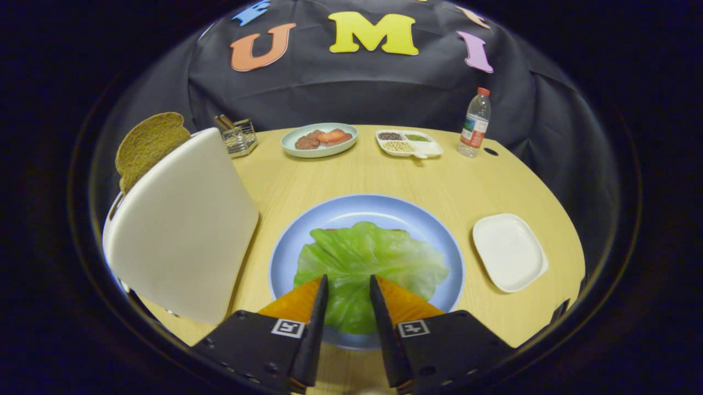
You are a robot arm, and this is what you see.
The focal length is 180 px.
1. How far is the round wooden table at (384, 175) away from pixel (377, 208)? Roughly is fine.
12 centimetres
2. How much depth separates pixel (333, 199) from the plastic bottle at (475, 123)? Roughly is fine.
10 centimetres
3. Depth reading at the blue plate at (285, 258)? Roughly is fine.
18 centimetres
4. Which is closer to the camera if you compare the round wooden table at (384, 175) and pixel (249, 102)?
The round wooden table at (384, 175)
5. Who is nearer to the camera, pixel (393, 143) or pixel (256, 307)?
Pixel (256, 307)
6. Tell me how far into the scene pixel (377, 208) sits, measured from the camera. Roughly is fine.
24 centimetres
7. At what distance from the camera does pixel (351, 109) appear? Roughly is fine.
62 centimetres
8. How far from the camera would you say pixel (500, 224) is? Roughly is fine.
22 centimetres
